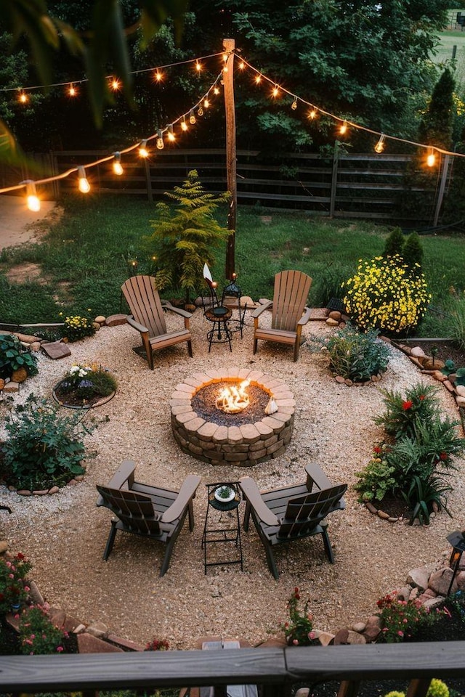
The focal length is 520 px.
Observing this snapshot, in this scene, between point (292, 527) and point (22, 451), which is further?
point (22, 451)

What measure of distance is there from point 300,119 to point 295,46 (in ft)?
4.66

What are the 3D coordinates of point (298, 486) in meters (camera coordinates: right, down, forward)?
(0.55, 1.13, 4.29)

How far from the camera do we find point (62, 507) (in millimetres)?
4398

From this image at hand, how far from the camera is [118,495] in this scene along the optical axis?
3.61m

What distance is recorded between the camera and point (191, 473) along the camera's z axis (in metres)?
4.73

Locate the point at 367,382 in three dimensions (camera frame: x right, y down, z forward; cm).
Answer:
(157, 39, 608)

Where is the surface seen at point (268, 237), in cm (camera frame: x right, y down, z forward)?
(72, -225, 1051)

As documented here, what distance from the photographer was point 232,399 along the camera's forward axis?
523cm

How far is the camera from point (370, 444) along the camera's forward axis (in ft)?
16.9

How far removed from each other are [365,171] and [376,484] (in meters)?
9.06

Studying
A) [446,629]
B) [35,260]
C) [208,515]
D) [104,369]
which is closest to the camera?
[446,629]

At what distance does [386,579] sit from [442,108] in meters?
10.1

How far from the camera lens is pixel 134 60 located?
10.4 m

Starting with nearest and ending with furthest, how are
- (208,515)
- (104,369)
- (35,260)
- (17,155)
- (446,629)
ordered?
(17,155)
(446,629)
(208,515)
(104,369)
(35,260)

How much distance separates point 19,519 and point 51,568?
618mm

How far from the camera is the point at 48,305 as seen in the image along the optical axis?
25.1 ft

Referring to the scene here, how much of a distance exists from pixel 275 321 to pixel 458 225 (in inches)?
260

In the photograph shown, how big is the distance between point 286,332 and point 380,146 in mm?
2355

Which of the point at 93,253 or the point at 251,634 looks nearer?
the point at 251,634

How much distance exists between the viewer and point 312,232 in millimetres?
10773

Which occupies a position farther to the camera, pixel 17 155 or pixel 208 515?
pixel 208 515

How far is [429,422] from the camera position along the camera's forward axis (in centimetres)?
486
